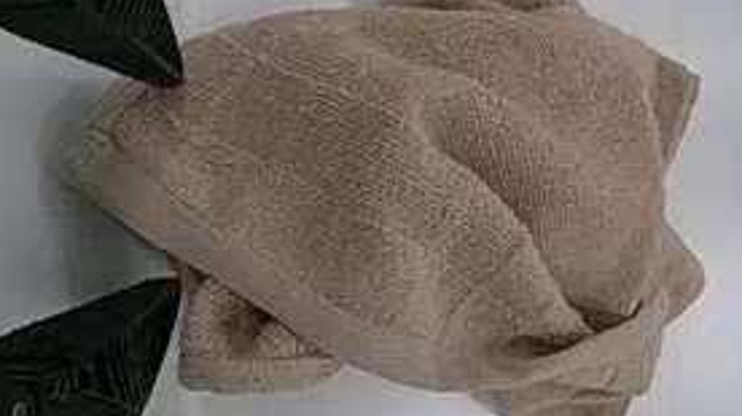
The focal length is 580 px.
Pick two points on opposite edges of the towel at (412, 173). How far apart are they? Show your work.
Physical size ≈ 21.0 cm
Opposite edges: (95, 112), (666, 222)
Size in the image = sqrt((666 - 95)^2 + (222 - 112)^2) = 581 px
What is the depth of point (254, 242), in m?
0.170
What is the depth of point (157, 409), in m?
0.199
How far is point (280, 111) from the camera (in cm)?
17.6
